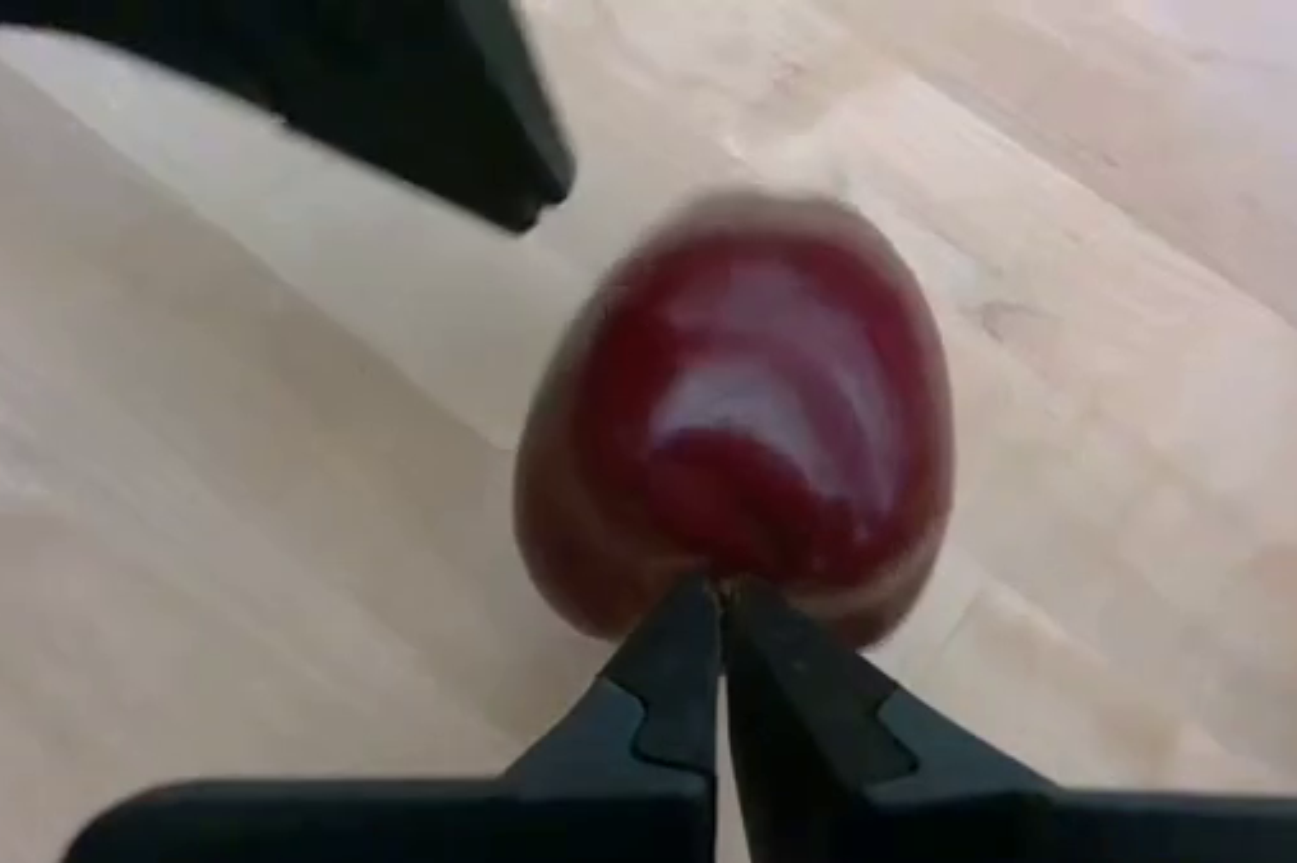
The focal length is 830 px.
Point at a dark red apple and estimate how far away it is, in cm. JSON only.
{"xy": [736, 450], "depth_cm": 10.9}
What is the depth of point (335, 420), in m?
0.199
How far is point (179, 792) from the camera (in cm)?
3.5
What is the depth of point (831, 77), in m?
0.215
